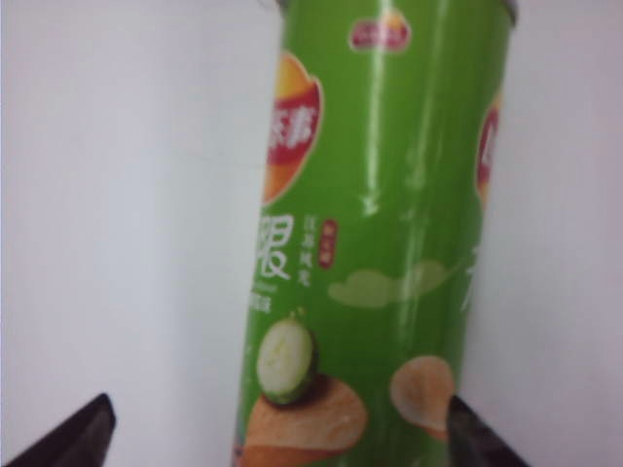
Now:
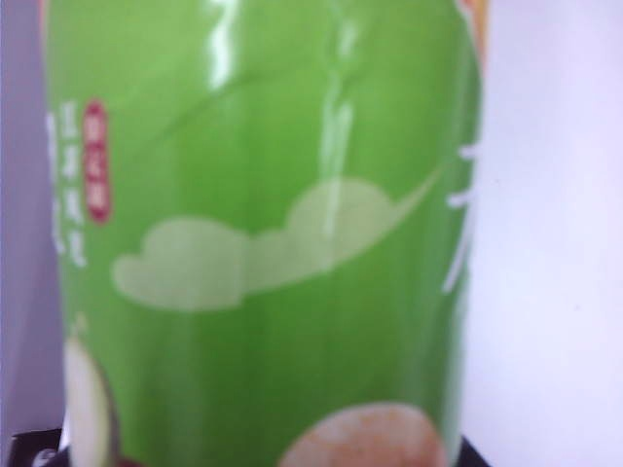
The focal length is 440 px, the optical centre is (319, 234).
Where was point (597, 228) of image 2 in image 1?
out of view
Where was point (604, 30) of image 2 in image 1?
out of view
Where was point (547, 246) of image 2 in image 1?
out of view
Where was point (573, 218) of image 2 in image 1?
out of view
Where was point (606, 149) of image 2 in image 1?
out of view
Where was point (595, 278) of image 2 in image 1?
out of view
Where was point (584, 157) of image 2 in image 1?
out of view
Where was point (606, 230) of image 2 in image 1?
out of view
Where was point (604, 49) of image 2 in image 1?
out of view
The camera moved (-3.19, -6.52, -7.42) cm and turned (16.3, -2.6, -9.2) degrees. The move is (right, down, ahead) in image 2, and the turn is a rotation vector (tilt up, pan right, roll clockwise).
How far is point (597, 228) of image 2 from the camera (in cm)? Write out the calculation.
Same point in image 1: out of view, so can't triangulate
Depth by eye: about 24.7 cm
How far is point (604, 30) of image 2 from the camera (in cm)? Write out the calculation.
Same point in image 1: out of view, so can't triangulate
Depth by eye: about 27.8 cm
